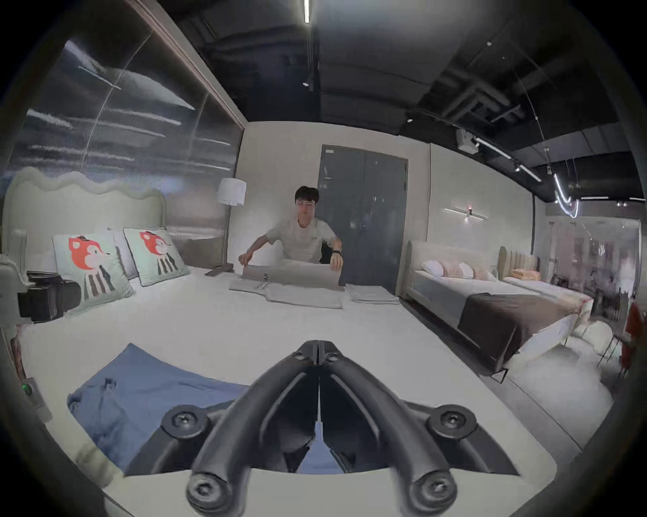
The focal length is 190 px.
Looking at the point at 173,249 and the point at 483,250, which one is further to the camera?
the point at 483,250

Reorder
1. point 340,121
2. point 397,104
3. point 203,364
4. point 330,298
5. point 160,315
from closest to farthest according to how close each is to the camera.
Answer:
point 203,364 < point 160,315 < point 330,298 < point 397,104 < point 340,121

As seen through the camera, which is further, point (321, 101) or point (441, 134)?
point (441, 134)

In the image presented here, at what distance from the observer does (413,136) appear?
2679 mm

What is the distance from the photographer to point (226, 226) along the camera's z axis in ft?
8.828

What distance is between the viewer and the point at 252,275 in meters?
1.252

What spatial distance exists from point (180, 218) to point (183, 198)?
0.225 m

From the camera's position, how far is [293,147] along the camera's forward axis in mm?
2685

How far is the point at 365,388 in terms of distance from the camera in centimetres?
6.6

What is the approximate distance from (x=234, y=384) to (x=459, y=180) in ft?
13.160

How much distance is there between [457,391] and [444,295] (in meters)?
1.753

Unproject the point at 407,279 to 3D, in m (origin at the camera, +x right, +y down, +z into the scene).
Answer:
(1.310, 0.312, 2.811)

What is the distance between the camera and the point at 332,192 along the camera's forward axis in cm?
279.4

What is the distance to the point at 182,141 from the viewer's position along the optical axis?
53.89 inches

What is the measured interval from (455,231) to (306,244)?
2790 mm

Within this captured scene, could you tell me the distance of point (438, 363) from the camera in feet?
1.586

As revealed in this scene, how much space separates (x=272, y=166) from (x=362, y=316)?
272.3 cm

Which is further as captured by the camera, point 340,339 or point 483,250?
point 483,250

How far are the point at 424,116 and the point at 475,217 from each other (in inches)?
84.98

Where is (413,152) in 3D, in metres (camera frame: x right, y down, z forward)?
(1.536, -1.826, 2.724)

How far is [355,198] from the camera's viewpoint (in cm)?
281.5

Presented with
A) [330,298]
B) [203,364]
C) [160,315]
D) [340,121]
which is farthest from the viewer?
[340,121]

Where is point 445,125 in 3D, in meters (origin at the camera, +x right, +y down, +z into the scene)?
(2.373, -2.625, 2.623)
